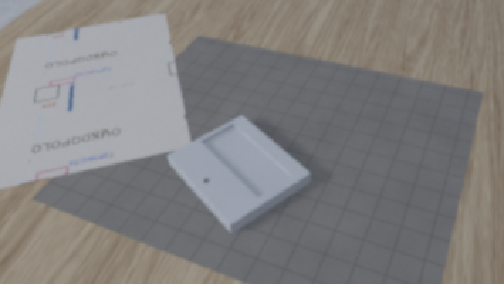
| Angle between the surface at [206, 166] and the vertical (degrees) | 90° |
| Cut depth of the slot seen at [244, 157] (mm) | 5 millimeters |
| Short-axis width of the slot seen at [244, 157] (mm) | 40 millimeters |
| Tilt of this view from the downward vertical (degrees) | 47° |
